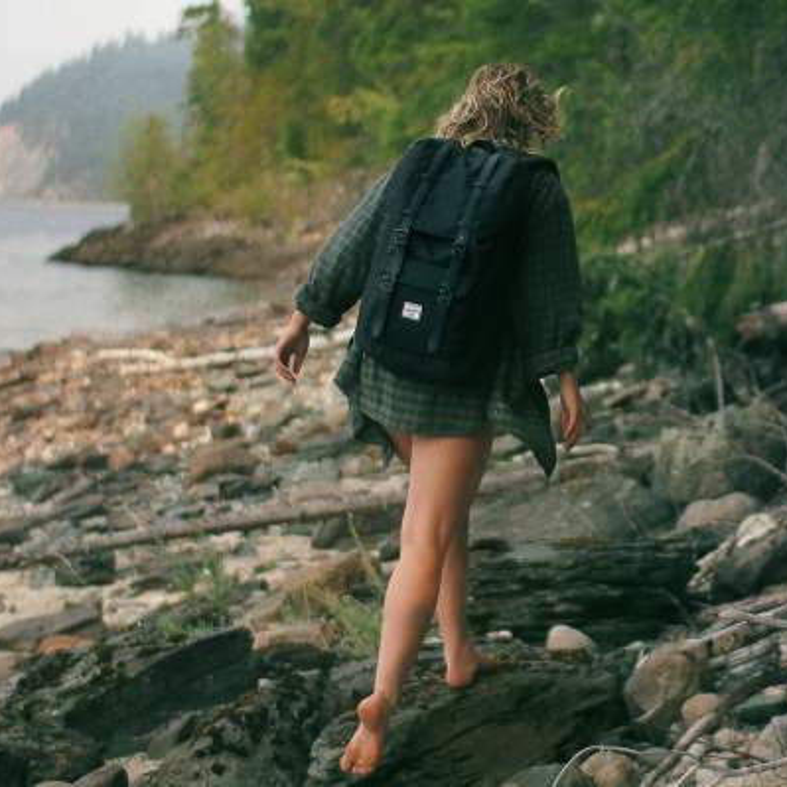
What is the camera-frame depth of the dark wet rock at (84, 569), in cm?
764.1
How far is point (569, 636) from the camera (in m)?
5.027
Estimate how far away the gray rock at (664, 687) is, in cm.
413.3
